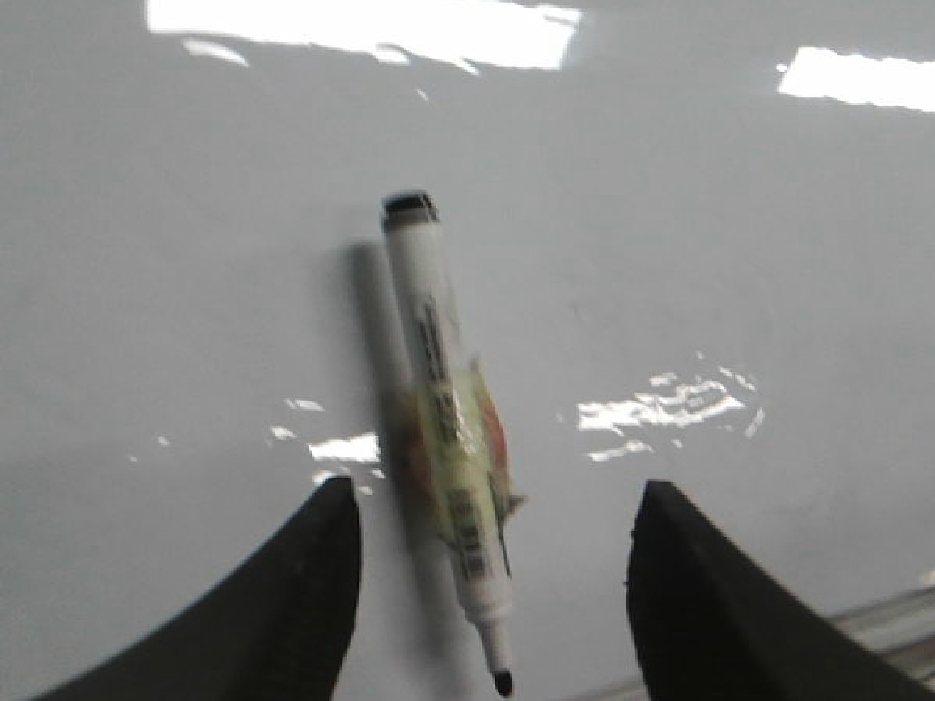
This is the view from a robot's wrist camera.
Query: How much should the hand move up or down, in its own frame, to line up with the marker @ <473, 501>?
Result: 45 mm down
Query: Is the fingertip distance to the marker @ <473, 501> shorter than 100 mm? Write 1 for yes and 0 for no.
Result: 1
